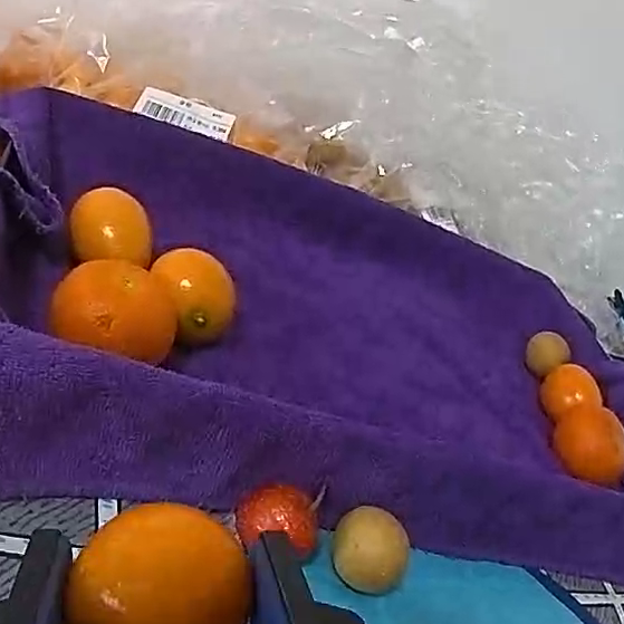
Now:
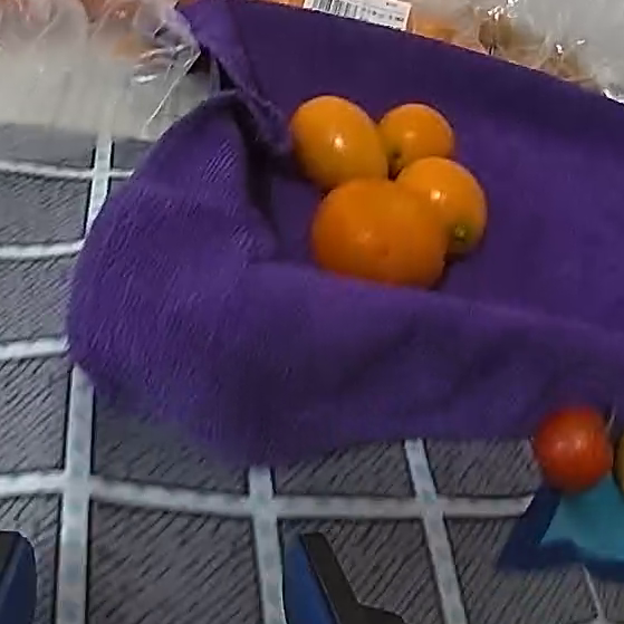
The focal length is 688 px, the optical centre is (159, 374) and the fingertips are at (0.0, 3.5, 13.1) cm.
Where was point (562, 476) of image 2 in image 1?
[264, 549]
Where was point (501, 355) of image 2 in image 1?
[197, 424]
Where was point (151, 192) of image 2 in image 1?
out of view
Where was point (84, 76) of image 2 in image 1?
out of view
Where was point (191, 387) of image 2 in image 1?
out of view
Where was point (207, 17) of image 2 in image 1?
[20, 107]
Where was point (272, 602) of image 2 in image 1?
out of view
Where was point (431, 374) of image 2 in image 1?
[123, 435]
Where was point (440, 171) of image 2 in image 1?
[193, 261]
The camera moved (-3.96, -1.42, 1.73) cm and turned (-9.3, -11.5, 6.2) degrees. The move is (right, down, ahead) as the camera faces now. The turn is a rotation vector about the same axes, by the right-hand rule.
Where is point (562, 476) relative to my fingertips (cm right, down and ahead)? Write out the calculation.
In image 1: (264, 549)
Lens distortion: too large to triangulate
Depth by eye ≈ 15.7 cm
Right of the camera ≈ 10.6 cm
Down from the camera ≈ 2.7 cm
From the fingertips = (right, down, depth) - fingertips = (10.6, 2.7, 15.7) - (0.0, 3.5, 13.1) = (10.6, -0.8, 2.6) cm
Between the fingers? no
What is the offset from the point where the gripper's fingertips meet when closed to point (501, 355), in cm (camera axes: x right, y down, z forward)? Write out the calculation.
In image 1: (197, 424)
Lens distortion: too large to triangulate
Depth by eye ≈ 15.3 cm
Right of the camera ≈ 8.4 cm
Down from the camera ≈ -0.5 cm
From the fingertips = (right, down, depth) - fingertips = (8.4, -0.5, 15.3) - (0.0, 3.5, 13.1) = (8.4, -4.0, 2.2) cm
Between the fingers? no
